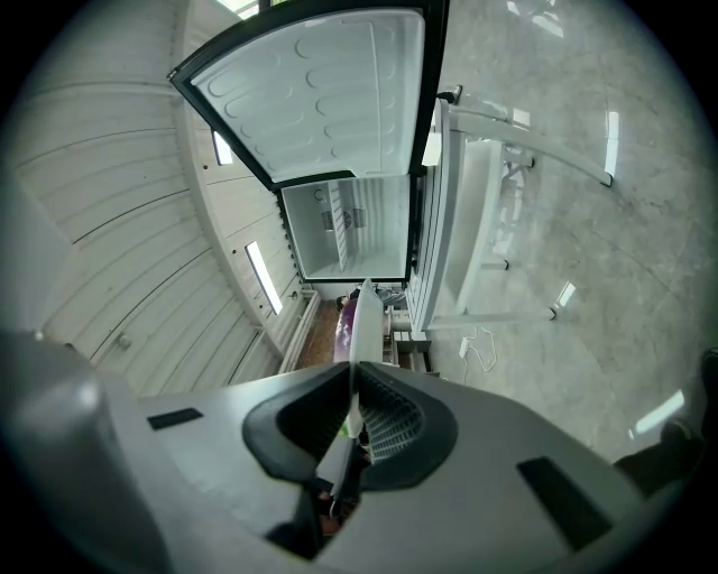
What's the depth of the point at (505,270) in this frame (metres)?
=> Estimated at 1.01 m.
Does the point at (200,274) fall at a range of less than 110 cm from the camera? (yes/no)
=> No
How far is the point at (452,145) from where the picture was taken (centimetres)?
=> Approximately 30 cm.
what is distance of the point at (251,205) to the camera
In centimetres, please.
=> Depth: 234 cm.
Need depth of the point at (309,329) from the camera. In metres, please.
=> Roughly 3.79 m from the viewpoint.
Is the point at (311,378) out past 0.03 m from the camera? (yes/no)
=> Yes
